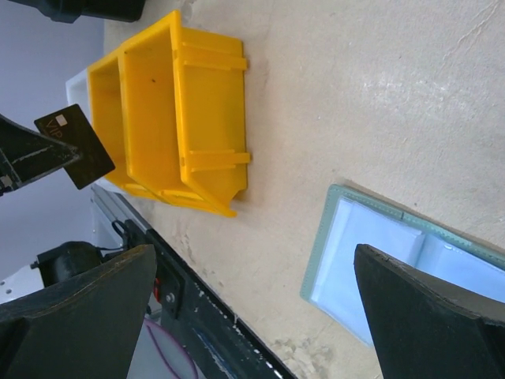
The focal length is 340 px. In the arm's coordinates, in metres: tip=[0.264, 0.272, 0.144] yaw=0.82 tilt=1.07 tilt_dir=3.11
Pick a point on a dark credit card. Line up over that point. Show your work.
Dark credit card: at (63, 125)
Going straight down, the gripper lands at: (399, 221)
Error right in the image ≈ -0.311 m
Error up in the image ≈ 0.078 m
Image right, in the arm's axes = (cos(yaw), sin(yaw)) = (cos(0.82), sin(0.82)) = (0.682, 0.731)
Image up, in the arm's axes = (-sin(yaw), cos(yaw)) = (-0.731, 0.682)
Move = error right × image right + error up × image up = -0.311 × (0.682, 0.731) + 0.078 × (-0.731, 0.682) = (-0.269, -0.174) m
Target = tip + move = (0.264, 0.272) + (-0.269, -0.174) = (-0.005, 0.098) m
Length of the move = √((-0.269)² + (-0.174)²) = 0.320 m
Lined up before moving (within 0.02 m)? 0.320 ≥ 0.02, so no
